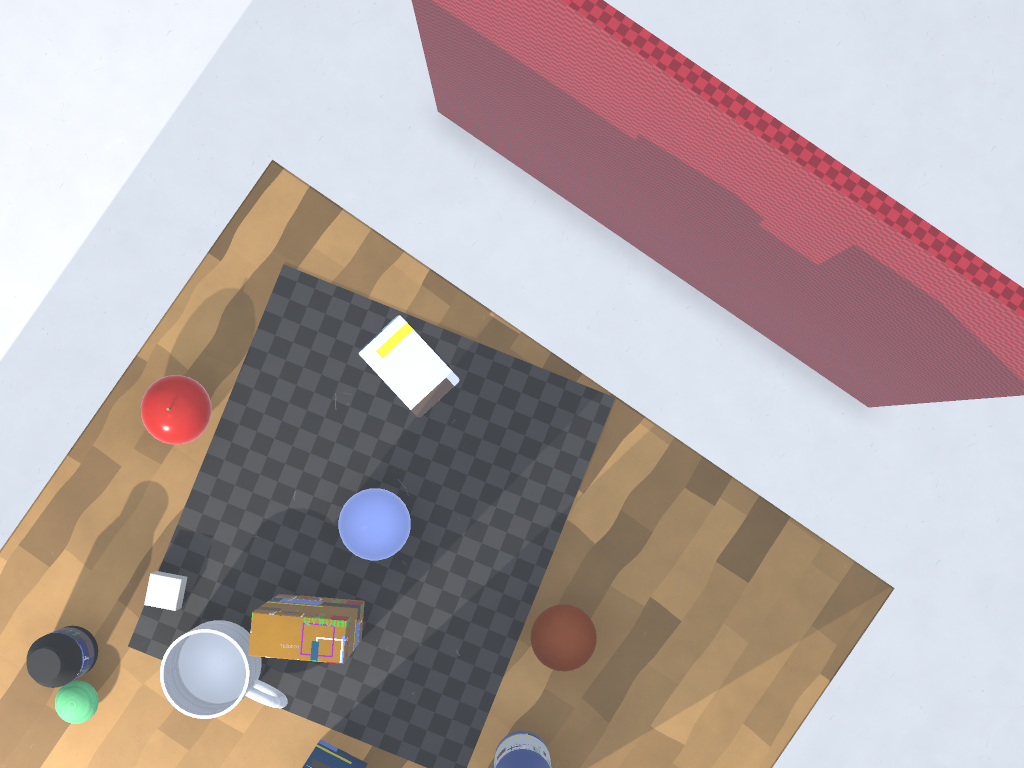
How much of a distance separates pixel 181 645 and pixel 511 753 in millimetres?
333

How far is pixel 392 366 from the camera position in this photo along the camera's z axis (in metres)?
1.691

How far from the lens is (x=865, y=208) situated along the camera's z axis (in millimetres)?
1460

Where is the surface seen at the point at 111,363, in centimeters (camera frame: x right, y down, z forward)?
(-56.5, -2.9, 251.7)

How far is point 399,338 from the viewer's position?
1692 millimetres

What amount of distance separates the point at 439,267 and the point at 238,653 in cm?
95.1

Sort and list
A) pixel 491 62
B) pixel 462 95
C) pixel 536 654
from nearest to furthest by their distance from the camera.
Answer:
pixel 536 654 < pixel 491 62 < pixel 462 95

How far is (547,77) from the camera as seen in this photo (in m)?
1.797

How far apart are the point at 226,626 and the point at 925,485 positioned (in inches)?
47.63

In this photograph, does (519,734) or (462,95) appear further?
(462,95)

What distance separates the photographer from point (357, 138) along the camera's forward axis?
2526 millimetres

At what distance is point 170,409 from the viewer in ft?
5.342

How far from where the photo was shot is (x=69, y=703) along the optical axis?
164.5 cm

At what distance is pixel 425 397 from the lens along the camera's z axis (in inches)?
66.54

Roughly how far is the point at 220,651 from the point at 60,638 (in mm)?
152

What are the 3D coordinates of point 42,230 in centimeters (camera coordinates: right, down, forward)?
(-66.4, -21.7, 252.3)

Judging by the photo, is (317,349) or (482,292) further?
(482,292)

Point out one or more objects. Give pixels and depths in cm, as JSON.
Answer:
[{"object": "mug", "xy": [214, 672], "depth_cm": 168.0}, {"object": "bottle", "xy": [62, 656], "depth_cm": 159.5}]
